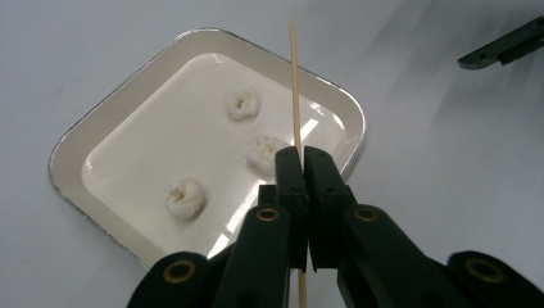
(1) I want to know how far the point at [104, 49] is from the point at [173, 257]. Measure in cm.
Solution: 22.4
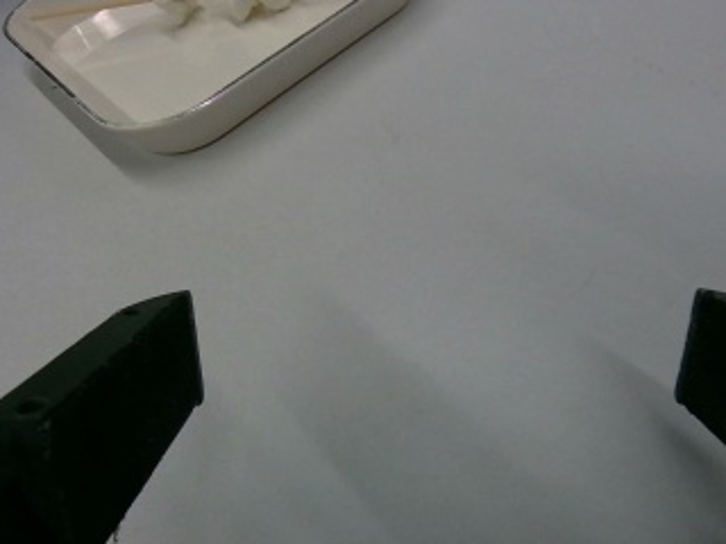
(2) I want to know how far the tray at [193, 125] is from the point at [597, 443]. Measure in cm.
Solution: 15.1
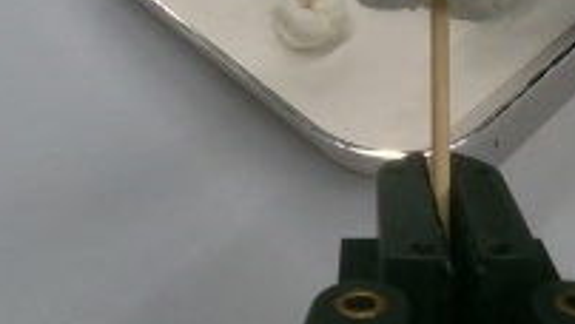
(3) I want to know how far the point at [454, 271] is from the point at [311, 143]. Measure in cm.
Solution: 8.8
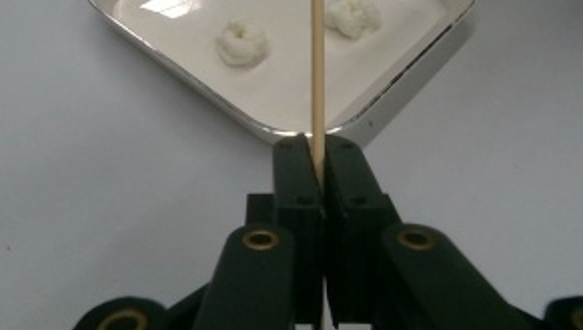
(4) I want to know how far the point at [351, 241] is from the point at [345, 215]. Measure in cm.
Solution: 0.4
